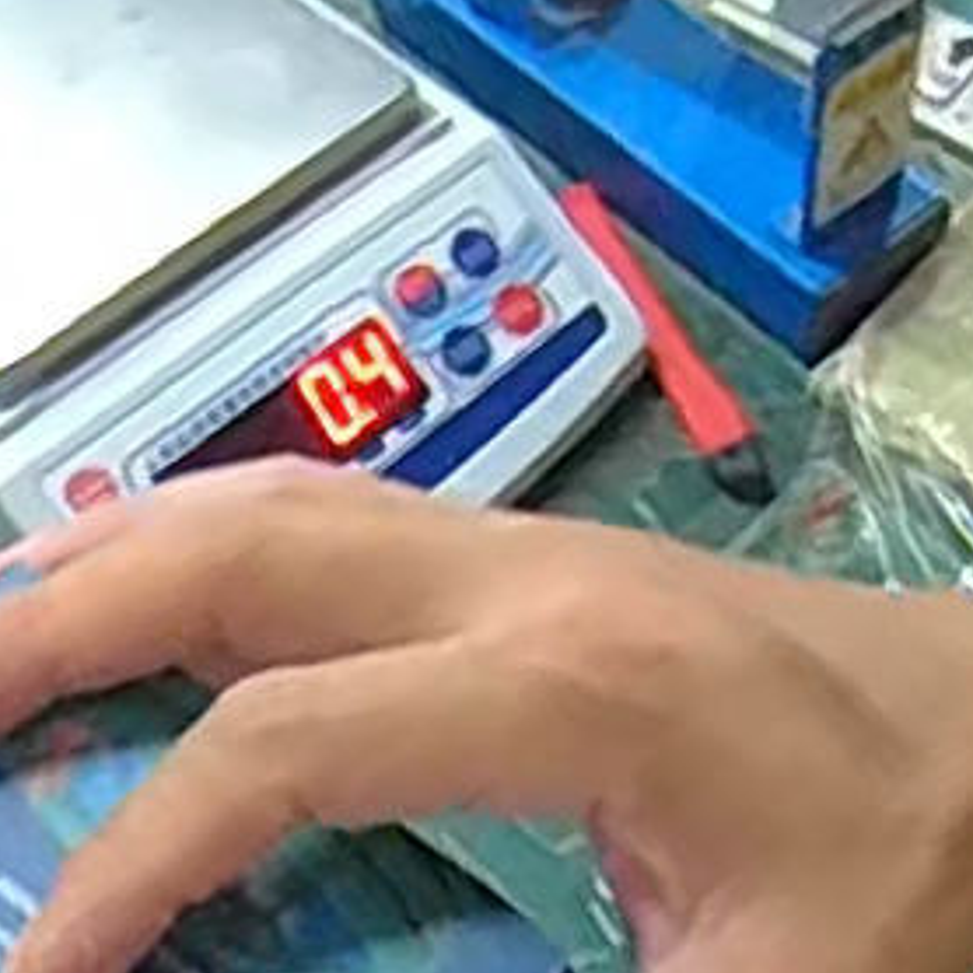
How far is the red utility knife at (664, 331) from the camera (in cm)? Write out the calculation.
Edge pixels: (574, 182), (763, 505)
Physical span across the line of sight ≈ 11.0 cm
Span in pixels = √((763 − 574)² + (505 − 182)²) = 374 px
Focal length ≈ 2070 px
Distance from the camera = focal length × physical span / span in pixels = 2070 × 11.0 / 374 = 60.9 cm
